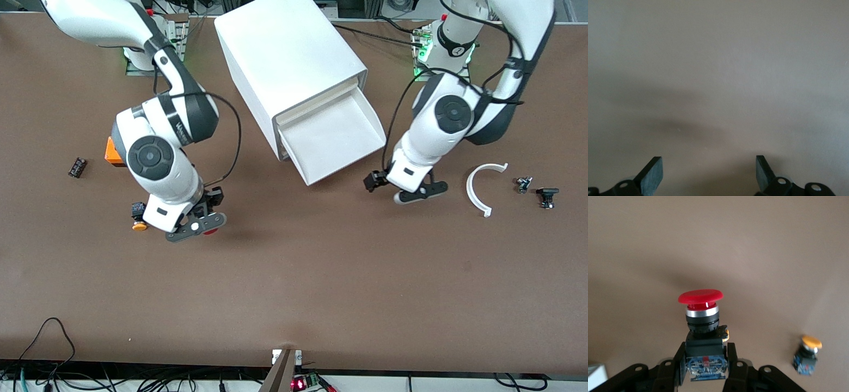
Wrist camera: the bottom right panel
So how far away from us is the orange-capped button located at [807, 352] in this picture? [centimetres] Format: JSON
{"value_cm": 33.5}
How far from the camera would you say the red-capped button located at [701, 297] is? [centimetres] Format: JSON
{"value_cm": 13.4}
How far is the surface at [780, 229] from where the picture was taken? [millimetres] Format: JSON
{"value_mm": 301}
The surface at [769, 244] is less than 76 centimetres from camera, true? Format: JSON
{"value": true}
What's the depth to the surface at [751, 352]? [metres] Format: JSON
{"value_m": 0.354}
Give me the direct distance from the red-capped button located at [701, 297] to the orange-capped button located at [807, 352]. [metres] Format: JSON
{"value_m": 0.312}
